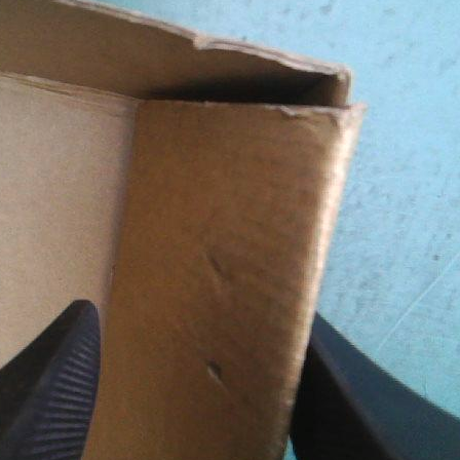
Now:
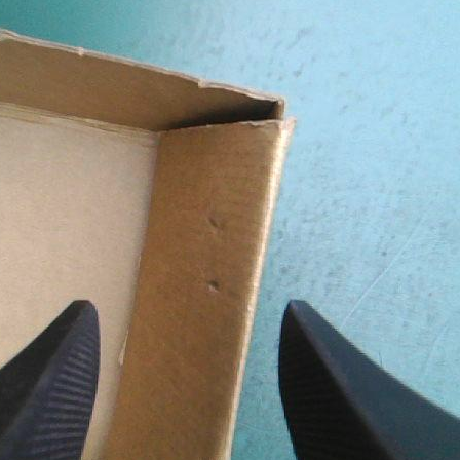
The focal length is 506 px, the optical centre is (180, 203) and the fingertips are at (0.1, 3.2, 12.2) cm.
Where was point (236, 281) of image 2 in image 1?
[254, 384]
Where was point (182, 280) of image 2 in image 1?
[167, 338]
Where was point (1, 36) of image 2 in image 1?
out of view
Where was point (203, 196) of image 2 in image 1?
[199, 216]
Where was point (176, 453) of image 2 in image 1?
out of view
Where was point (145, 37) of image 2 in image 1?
out of view
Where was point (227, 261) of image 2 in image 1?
[238, 340]
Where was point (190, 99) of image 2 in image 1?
[179, 61]
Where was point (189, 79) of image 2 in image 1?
[176, 33]
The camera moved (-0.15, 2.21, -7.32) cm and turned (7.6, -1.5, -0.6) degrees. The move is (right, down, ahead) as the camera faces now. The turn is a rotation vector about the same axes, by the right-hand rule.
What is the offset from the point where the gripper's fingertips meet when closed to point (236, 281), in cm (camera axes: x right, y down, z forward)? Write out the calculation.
Match in image 1: (254, 384)
Lens distortion: small
Without the rotation = (254, 384) rotated by (-7.6, 1.5, 0.6) degrees = (270, 466)
Parallax in y = 466 − 281 = 185 px
Pixels from centre = 466 − 203 = 263 px
Depth = (focal length × move down − pixels from centre × move ahead) / parallax = (506 × 2.21 − 263 × (-7.32)) / 185 = (1118.26 − (-1925.16)) / 185 = 3043.42 / 185 = 16.5 cm
Right of the camera = (x − centre x) × depth / focal length = (236 − 180) × 16.5 / 506 = 1.8 cm
Down from the camera = (y − centre y) × depth / focal length = (281 − 203) × 16.5 / 506 = 2.5 cm
Offset = (right, down, depth) − fingertips = (1.8, 2.5, 16.5) − (0.1, 3.2, 12.2) = (1.7, -0.7, 4.3) cm
Between the fingers? no
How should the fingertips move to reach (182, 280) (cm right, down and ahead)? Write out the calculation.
Match in image 1: (167, 338)
Lens distortion: small
Without the rotation = (167, 338) rotated by (-7.6, 1.5, 0.6) degrees = (178, 413)
Parallax in y = 413 − 280 = 133 px
Pixels from centre = 413 − 203 = 210 px
Depth = (focal length × move down − pixels from centre × move ahead) / parallax = (506 × 2.21 − 210 × (-7.32)) / 133 = (1118.26 − (-1537.2)) / 133 = 2655.46 / 133 = 20.0 cm
Right of the camera = (x − centre x) × depth / focal length = (182 − 180) × 20.0 / 506 = 0.1 cm
Down from the camera = (y − centre y) × depth / focal length = (280 − 203) × 20.0 / 506 = 3.0 cm
Offset = (right, down, depth) − fingertips = (0.1, 3.0, 20.0) − (0.1, 3.2, 12.2) = (0.0, -0.2, 7.8) cm
Between the fingers? no
